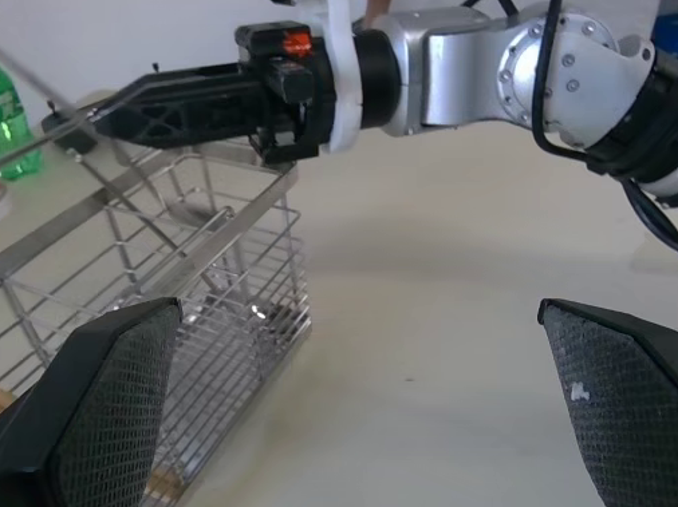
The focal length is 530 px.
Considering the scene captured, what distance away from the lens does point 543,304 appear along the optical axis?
10.4 centimetres

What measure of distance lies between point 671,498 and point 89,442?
0.073 meters

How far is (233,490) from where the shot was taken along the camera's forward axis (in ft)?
0.899

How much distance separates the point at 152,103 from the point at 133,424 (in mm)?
169

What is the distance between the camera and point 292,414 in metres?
0.313

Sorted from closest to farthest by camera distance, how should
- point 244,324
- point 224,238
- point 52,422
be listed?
point 52,422
point 224,238
point 244,324

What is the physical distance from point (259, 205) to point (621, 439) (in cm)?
18.4

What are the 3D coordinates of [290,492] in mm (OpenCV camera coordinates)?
(-26, 126, 273)

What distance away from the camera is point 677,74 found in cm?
25.6

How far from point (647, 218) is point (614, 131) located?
65 mm

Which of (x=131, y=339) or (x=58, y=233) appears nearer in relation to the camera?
(x=131, y=339)

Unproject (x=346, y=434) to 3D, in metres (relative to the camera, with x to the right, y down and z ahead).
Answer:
(0.004, 0.104, 0.301)

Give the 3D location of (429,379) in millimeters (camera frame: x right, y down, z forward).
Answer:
(56, 79, 332)

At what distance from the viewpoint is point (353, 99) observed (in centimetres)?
23.8

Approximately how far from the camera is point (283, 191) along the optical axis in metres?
0.255

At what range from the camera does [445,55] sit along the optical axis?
0.249 metres

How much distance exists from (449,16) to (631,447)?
0.765 feet

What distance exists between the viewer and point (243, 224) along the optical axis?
0.231m

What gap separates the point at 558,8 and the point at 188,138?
169 millimetres

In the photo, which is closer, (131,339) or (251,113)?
(131,339)

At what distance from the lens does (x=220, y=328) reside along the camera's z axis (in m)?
0.343

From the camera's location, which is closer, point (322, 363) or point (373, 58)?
point (373, 58)

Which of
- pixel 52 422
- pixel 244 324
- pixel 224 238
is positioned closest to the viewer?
pixel 52 422
